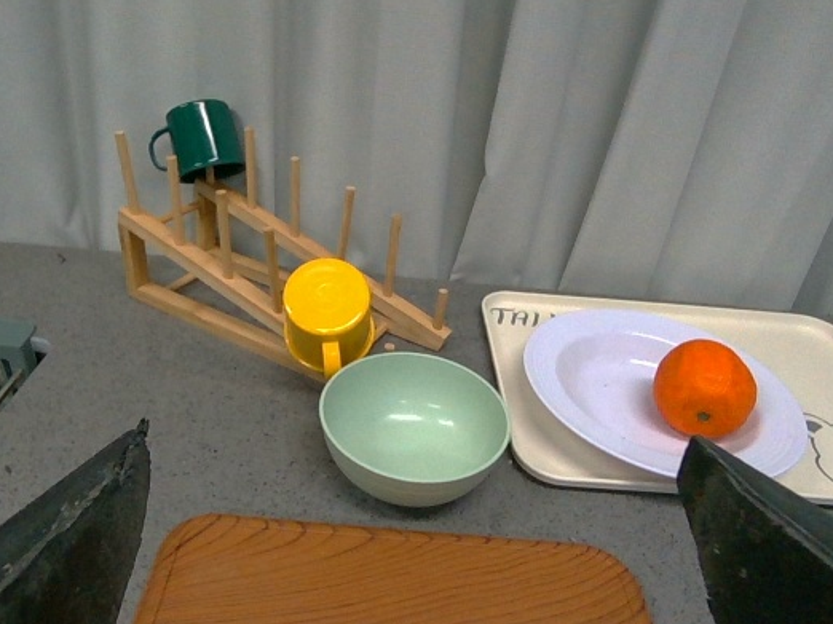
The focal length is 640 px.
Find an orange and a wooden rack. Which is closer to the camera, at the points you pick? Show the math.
Orange: at (704, 385), depth ~ 49.7 cm
Wooden rack: at (157, 233), depth ~ 60.3 cm
Comparison: 49.7 < 60.3
Closer: orange
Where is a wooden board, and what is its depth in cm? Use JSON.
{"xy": [264, 615], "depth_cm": 37.1}
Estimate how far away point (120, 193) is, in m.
0.722
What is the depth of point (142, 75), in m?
0.649
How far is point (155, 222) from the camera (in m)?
0.611
